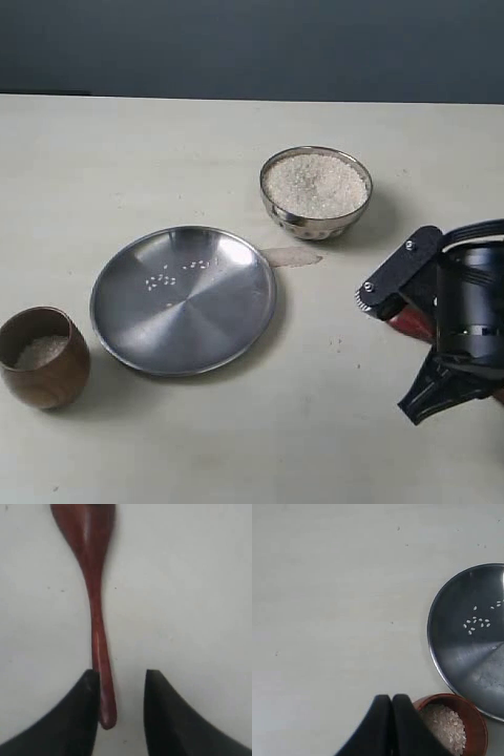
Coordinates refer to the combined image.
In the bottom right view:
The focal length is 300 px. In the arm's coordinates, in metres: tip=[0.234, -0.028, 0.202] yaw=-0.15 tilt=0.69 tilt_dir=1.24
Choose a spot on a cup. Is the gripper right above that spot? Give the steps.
Cup: at (477, 728)
Spot straight below the gripper: (359, 729)
Error right in the picture: about 0.104 m
Error up in the picture: about 0.002 m
Picture right, in the arm's axes = (cos(yaw), sin(yaw)) = (cos(-0.15), sin(-0.15)) = (0.989, -0.149)
Picture up, in the arm's axes = (-sin(yaw), cos(yaw)) = (0.149, 0.989)
Move = error right * picture right + error up * picture up = 0.104 * (0.989, -0.149) + 0.002 * (0.149, 0.989) = (0.103, -0.014) m
Target = tip + move = (0.234, -0.028) + (0.103, -0.014) = (0.337, -0.042) m
Length of the move = sqrt(0.103^2 + (-0.014)^2) = 0.104 m
Lined up (within 0.02 m)? 0.104 >= 0.02, so no
